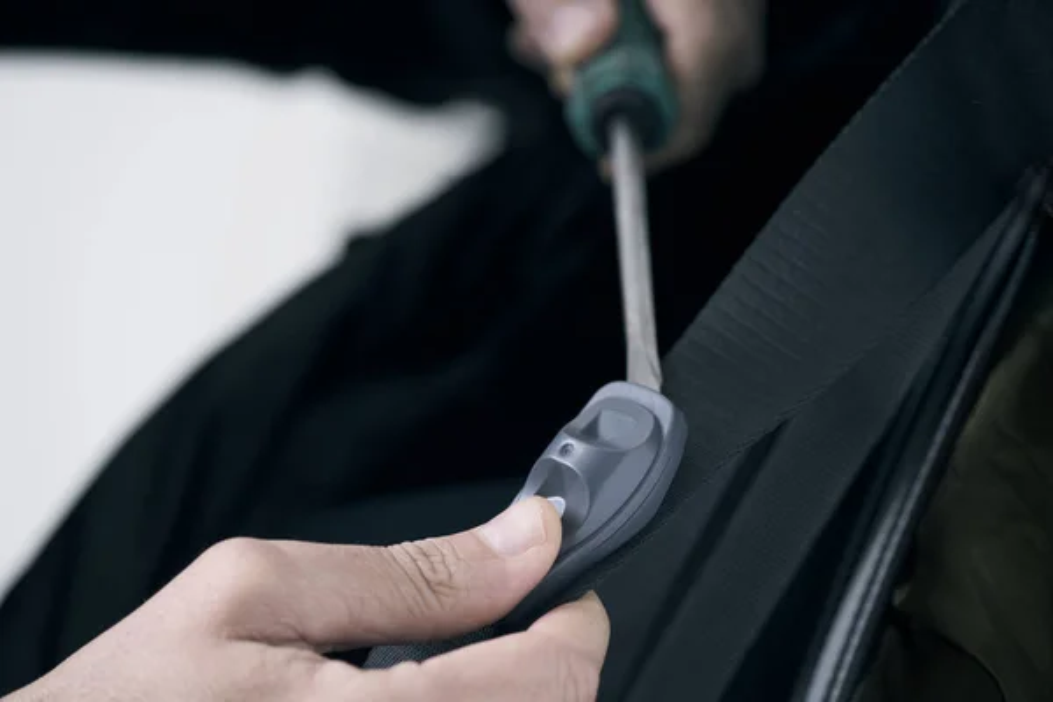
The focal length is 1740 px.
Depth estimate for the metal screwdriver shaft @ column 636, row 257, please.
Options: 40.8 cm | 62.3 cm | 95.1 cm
40.8 cm
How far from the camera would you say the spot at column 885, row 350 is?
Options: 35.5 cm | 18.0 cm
35.5 cm
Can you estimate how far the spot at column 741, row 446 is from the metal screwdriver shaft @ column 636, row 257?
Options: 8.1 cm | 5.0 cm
8.1 cm
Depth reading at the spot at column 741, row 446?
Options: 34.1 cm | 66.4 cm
34.1 cm
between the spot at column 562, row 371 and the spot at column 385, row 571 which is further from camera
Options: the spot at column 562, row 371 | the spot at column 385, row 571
the spot at column 562, row 371
